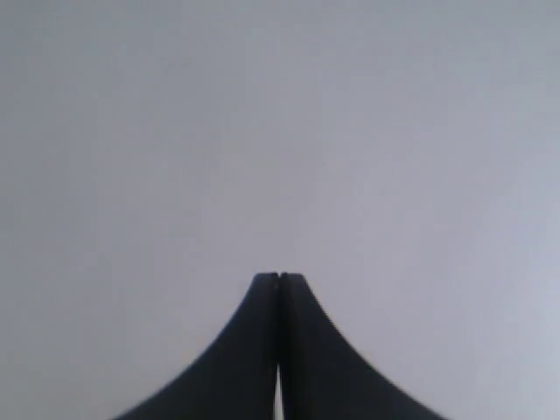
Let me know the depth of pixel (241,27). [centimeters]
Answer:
36.1 cm
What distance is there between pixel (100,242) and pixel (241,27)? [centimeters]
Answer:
21.7 cm
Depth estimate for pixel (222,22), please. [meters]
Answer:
0.361 m
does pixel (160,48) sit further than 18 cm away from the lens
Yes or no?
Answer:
yes
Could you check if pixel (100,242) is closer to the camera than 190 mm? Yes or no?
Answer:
no
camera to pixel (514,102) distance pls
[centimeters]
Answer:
36.2 cm
